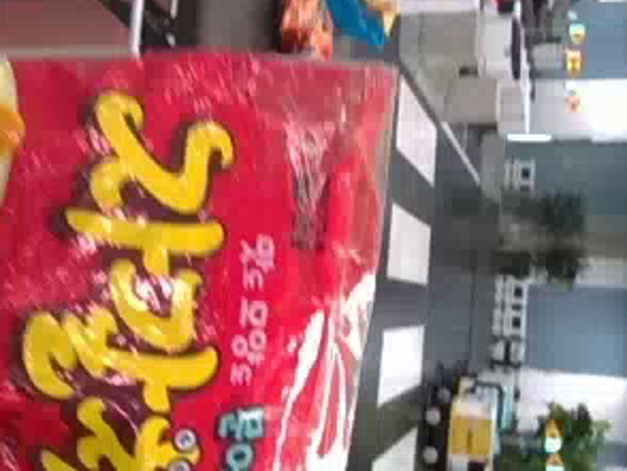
**Pixel (161, 448) is how far from the red bag near (141, 320)?**
3.7 centimetres

**What's the range from the camera to pixel (161, 448)?**
23.9 centimetres

**What's the spatial distance between pixel (203, 414) and pixel (214, 99)?**
9.5 centimetres

**10 centimetres: is the red bag near (141, 320) farther than that from the camera?**
Yes

**How far does pixel (265, 365) sit from pixel (18, 408)?**
7.2 centimetres

**Report the point-to-point distance between pixel (224, 369) and pixel (133, 114).**
8.0 centimetres

